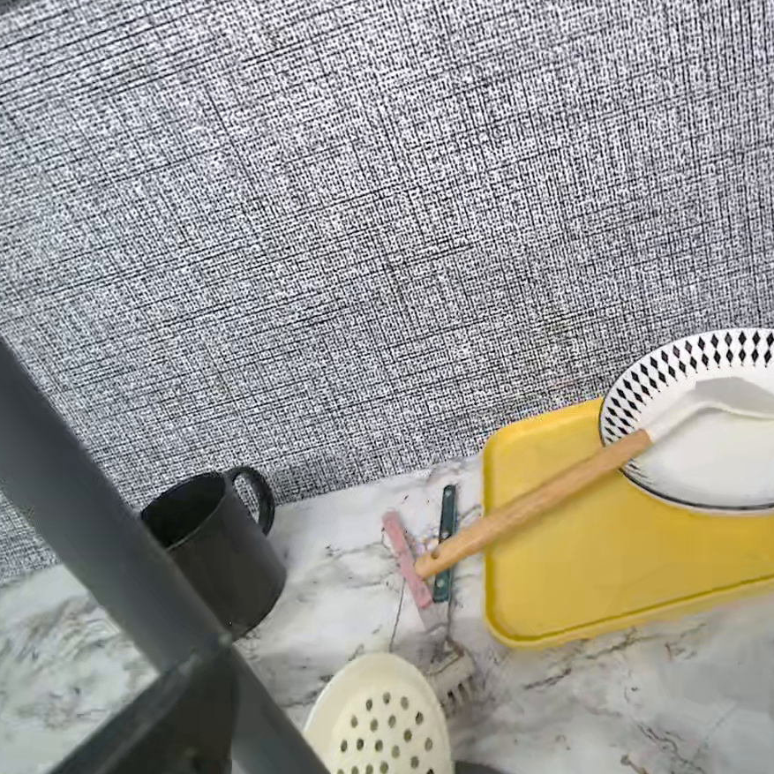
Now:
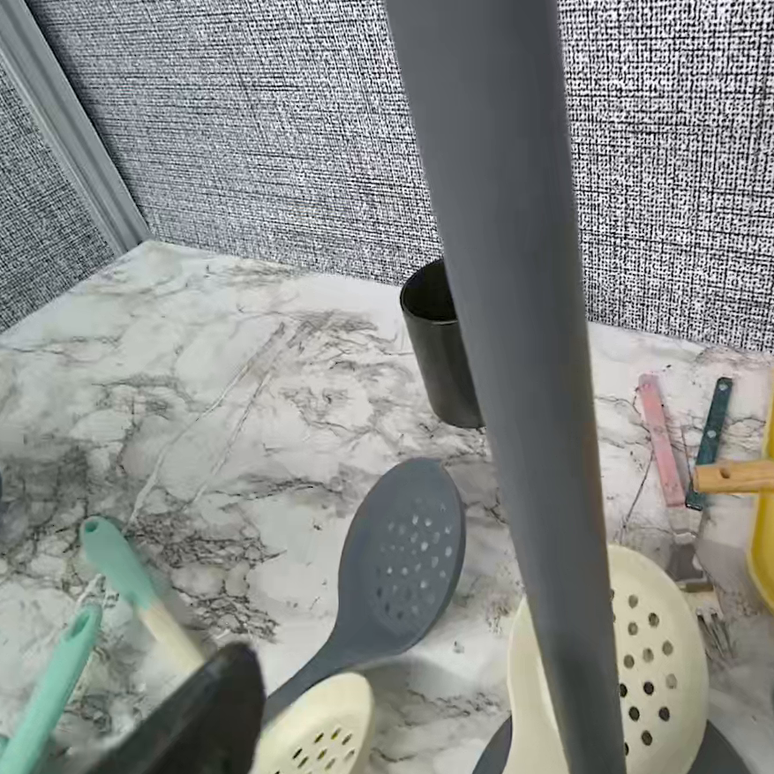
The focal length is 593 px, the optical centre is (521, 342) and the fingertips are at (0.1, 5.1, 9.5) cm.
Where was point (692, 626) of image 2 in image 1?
[430, 692]
